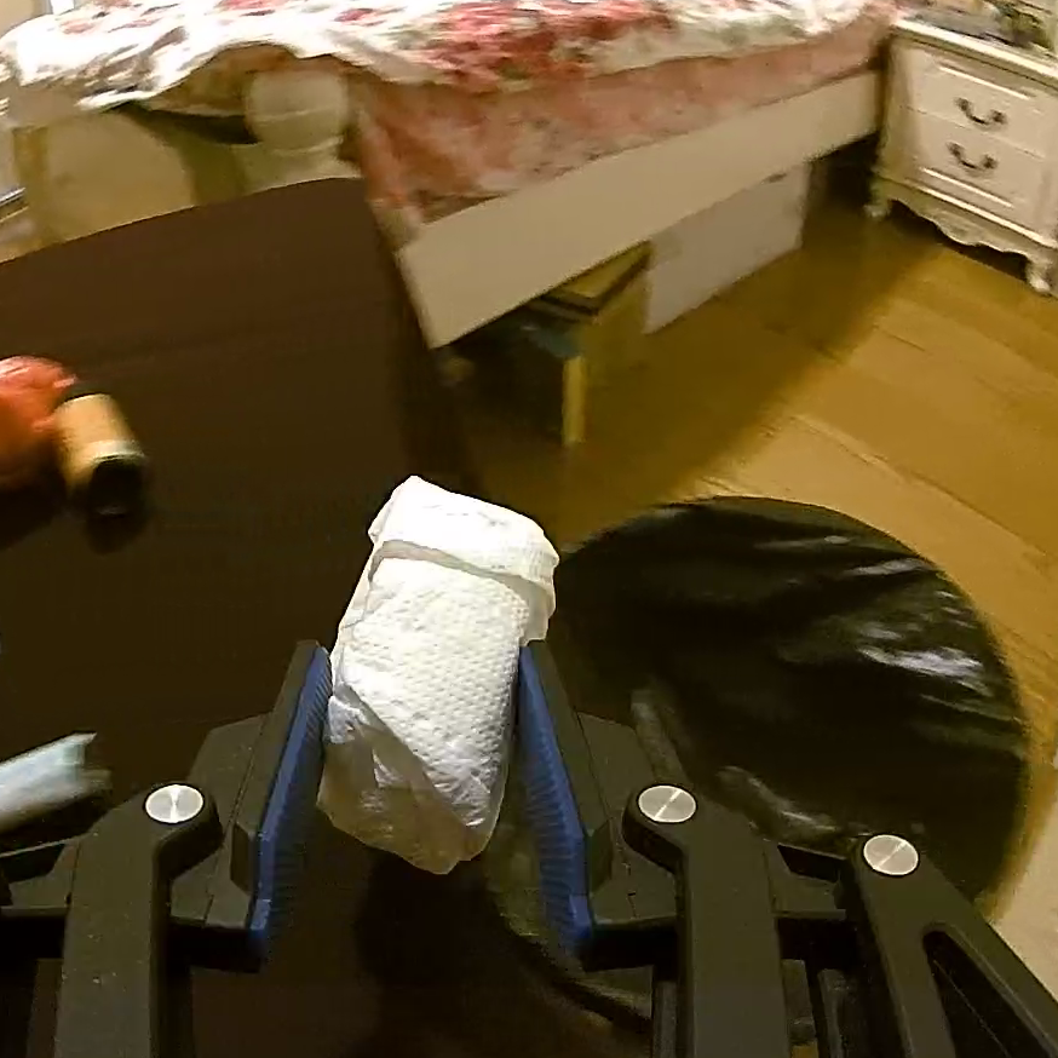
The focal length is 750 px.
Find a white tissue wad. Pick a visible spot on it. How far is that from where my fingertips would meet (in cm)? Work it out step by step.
Where the fingertips would meet: pixel (432, 687), depth ≈ 12.9 cm
White tissue wad: pixel (453, 592), depth ≈ 11.7 cm
Ahead = object depth - fingertip depth = 11.7 - 12.9 = -1.2 cm
Right of the fingertips ≈ 0.3 cm
Down from the fingertips ≈ -1.9 cm
Straight-line distance = √(ahead² + right² + down²) = √((-1.2)² + 0.3² + (-1.9)²) = 2.3 cm
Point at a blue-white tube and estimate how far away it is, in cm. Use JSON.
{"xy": [49, 777], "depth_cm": 15.2}
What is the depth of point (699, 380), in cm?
119.2
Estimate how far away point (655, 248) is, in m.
1.145
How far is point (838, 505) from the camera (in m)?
0.960
